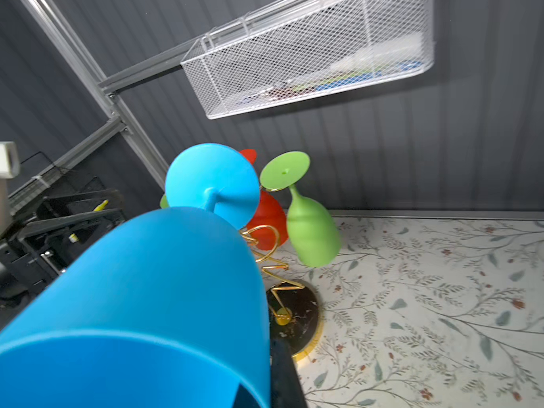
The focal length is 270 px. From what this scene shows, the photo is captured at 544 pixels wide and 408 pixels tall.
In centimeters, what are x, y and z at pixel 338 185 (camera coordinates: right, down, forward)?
(17.0, -4.5, 69.6)

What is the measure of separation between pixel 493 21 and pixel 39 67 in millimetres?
941

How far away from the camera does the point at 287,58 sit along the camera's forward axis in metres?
0.432

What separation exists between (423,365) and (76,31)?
102.7 centimetres

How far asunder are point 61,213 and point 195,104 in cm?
45.7

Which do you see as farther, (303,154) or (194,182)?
(303,154)

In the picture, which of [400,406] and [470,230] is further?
[470,230]

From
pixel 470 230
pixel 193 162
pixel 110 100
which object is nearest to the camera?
pixel 193 162

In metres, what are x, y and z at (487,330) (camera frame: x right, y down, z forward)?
(0.335, 0.184, 0.417)

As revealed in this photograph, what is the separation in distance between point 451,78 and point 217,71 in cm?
39.2

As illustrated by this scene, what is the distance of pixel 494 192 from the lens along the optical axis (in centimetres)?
54.6

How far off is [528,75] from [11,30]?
3.394ft

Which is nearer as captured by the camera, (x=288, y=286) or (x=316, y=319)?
(x=316, y=319)

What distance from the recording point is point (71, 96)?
28.37 inches

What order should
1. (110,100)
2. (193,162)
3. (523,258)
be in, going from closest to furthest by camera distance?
(193,162)
(523,258)
(110,100)

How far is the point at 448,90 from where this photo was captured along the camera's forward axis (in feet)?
1.493

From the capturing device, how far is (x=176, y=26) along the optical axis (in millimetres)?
570

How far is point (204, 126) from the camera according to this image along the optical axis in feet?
2.429

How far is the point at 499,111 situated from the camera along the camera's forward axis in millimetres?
448

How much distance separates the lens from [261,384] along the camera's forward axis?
0.204ft

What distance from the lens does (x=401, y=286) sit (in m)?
0.517

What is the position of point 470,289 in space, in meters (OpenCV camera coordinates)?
(0.345, 0.139, 0.466)

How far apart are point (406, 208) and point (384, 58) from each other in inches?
16.11
